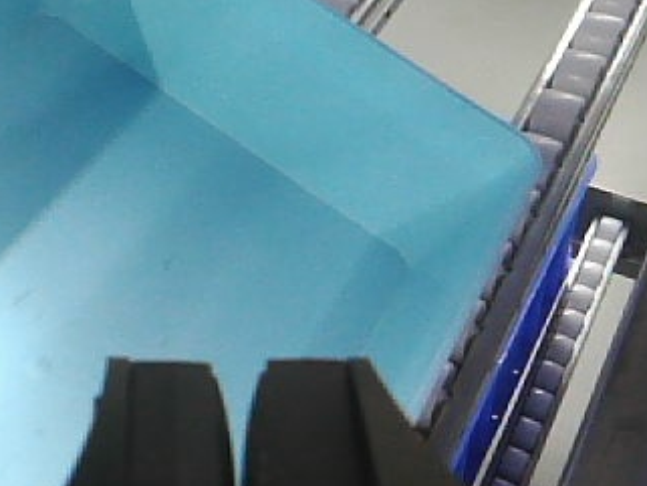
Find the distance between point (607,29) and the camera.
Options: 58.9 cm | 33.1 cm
58.9 cm
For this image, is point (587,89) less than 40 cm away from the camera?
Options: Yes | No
No
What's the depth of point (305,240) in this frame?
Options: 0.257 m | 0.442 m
0.442 m
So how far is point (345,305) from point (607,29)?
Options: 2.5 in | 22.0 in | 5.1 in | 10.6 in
10.6 in
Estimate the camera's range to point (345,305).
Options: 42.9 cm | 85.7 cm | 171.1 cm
42.9 cm
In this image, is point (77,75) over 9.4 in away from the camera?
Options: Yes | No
Yes
